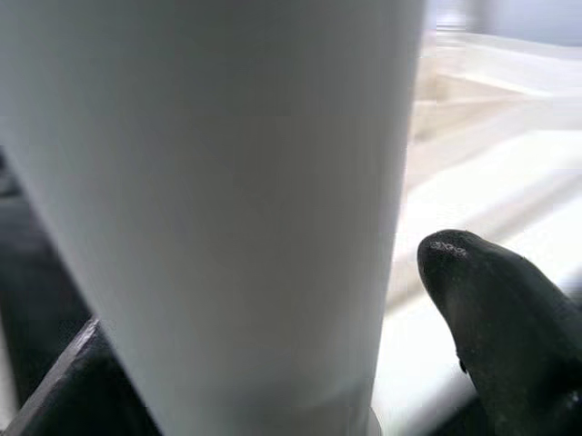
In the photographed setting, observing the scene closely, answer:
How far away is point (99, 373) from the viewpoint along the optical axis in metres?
0.061

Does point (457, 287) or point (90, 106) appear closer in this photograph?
point (90, 106)

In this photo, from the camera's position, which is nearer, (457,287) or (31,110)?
(31,110)

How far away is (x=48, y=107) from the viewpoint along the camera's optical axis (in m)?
0.052

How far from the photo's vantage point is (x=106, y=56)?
5.0cm

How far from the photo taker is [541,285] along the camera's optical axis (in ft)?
0.219

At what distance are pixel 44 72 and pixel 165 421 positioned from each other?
60mm

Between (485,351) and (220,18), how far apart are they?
0.239ft

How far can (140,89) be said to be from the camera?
5.2cm

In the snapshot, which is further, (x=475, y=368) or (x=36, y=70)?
(x=475, y=368)

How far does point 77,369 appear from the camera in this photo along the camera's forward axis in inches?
2.36

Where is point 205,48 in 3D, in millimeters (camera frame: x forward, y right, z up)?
(53, -12, 24)

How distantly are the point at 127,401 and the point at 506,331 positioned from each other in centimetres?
6.7

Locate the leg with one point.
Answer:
[227,208]

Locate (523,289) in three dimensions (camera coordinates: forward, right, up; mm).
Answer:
(65, 42, -14)

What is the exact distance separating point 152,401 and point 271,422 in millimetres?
22

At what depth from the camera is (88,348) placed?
6.3 centimetres

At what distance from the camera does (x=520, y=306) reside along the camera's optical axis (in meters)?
0.064
